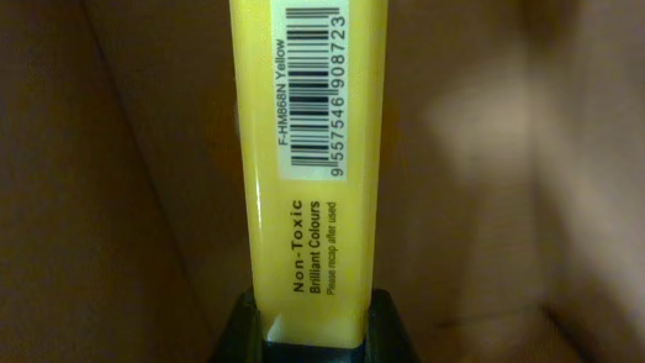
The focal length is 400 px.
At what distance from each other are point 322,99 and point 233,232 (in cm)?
8.8

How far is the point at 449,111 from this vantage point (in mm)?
133

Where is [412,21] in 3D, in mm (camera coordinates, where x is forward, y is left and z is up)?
(123, -28, 50)

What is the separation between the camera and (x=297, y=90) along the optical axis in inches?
2.49

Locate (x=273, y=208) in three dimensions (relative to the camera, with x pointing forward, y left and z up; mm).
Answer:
(70, 9, -5)

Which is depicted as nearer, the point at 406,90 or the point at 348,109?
the point at 348,109

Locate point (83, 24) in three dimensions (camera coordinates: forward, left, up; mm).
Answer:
(114, 71, 46)

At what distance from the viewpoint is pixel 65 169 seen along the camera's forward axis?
105mm

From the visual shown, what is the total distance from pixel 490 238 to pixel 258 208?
111 mm

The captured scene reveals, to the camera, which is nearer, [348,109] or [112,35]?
[348,109]

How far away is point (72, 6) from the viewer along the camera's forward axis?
0.368 feet

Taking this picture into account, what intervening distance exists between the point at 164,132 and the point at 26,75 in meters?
0.04

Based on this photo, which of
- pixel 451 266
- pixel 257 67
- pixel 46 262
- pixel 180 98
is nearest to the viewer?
pixel 257 67

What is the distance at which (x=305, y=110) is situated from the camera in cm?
6.4

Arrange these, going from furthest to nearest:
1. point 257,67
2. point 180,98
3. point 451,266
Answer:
point 451,266, point 180,98, point 257,67

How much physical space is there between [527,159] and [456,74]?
0.133ft

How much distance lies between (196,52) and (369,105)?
75 millimetres

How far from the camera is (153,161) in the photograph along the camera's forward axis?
13.0cm

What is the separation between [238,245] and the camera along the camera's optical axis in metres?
0.14

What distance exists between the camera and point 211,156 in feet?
0.43

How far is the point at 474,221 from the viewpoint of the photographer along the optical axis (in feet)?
0.49

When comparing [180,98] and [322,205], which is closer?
[322,205]

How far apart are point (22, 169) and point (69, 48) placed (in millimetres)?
38
